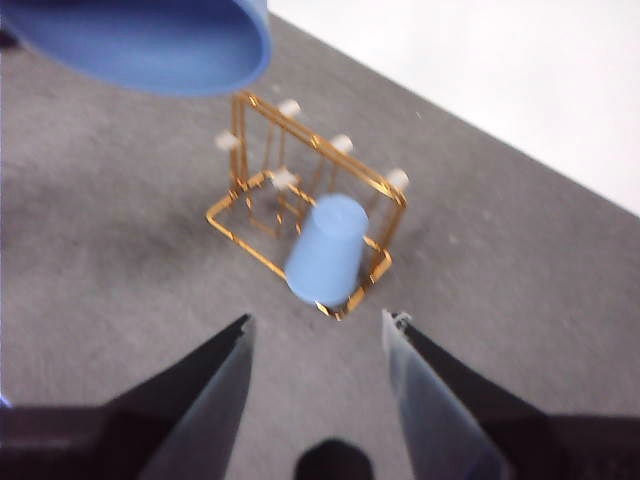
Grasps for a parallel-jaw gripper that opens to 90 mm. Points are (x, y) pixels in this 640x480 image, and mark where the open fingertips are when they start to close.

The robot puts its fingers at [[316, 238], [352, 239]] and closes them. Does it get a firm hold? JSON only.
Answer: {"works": false, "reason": "too_narrow"}

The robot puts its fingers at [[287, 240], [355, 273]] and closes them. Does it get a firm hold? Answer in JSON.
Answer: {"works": false, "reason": "slips"}

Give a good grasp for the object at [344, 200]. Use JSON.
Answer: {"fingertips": [[293, 229], [371, 252]]}

